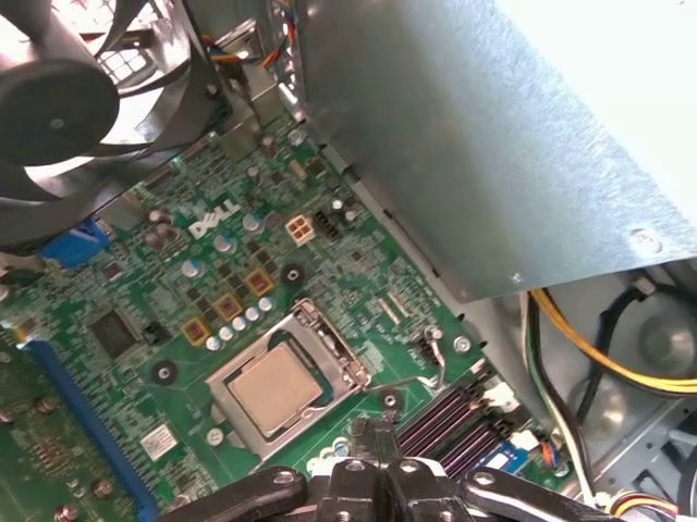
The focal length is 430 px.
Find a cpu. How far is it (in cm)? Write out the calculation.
Location: (270, 389)
Endpoints: (246, 412), (304, 366)
Span in the image = √((304 - 246)² + (412 - 366)²) = 74 px
Physical span ≈ 3.3 cm
Depth = focal length × physical span / span in the image = 430 × 3.3 / 74 = 19.2 cm
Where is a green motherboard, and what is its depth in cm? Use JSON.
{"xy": [234, 245], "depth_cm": 21.1}
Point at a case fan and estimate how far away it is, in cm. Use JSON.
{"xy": [54, 109], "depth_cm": 11.3}
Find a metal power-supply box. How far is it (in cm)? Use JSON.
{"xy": [490, 143], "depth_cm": 10.9}
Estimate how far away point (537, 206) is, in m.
0.109
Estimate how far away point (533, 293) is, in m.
0.196
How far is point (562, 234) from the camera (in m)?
0.108
